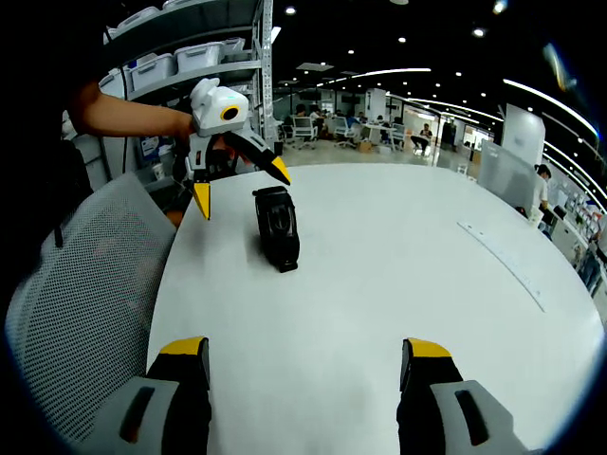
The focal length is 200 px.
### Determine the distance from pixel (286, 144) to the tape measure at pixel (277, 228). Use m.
approximately 4.875 metres

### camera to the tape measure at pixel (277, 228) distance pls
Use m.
approximately 0.235 metres

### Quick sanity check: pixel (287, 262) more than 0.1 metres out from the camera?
yes

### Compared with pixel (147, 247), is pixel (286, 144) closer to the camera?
no

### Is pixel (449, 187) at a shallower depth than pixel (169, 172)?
yes

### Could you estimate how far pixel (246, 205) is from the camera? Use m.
approximately 0.399 metres

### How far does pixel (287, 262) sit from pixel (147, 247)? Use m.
approximately 0.236 metres

